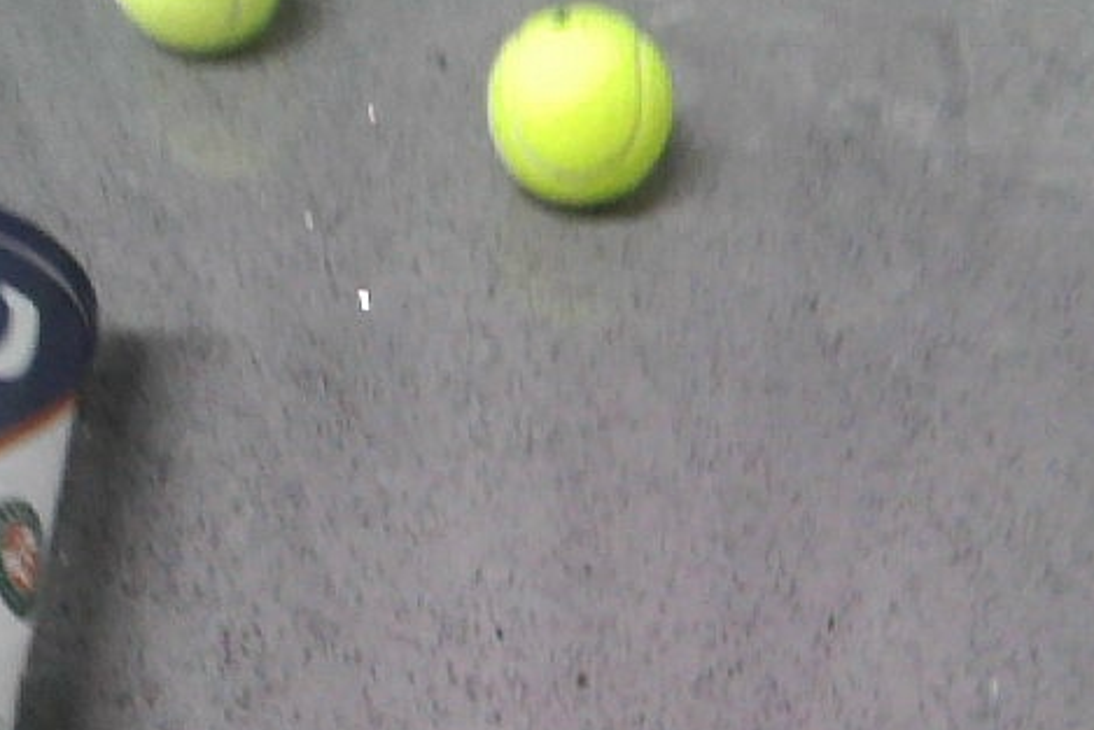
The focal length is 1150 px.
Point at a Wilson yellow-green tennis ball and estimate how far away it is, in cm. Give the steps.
Location: (581, 85)
Endpoints: (488, 104), (672, 104)
Size in the image = 672 - 488 = 184 px
Physical size ~ 6.4 cm
Distance from the camera = focal length * physical size / size in the image = 1150 * 6.4 / 184 = 40.0 cm
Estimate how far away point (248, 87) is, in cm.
46.2
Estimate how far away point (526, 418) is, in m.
0.365
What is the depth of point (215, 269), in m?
0.397
